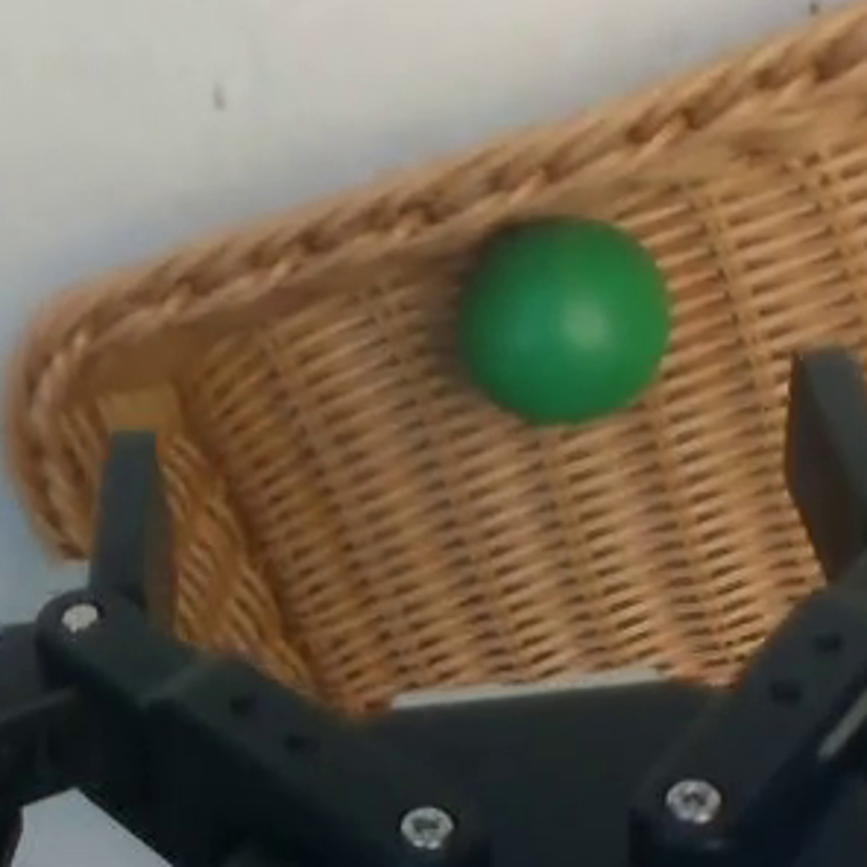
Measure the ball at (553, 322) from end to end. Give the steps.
Physical span ≈ 4.4 cm
Edges: (458, 322), (672, 322)
Span in the image = 672 − 458 = 214 px
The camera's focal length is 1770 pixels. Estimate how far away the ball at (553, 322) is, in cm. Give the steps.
Distance from the camera = focal length × physical span ÷ span in the image = 1770 × 4.4 ÷ 214 = 36.4 cm
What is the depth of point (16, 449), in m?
0.368
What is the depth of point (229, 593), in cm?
43.1
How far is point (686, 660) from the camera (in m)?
0.446
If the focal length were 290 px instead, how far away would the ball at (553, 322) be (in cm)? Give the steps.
Distance from the camera = focal length × physical span ÷ span in the image = 290 × 4.4 ÷ 214 = 6.0 cm
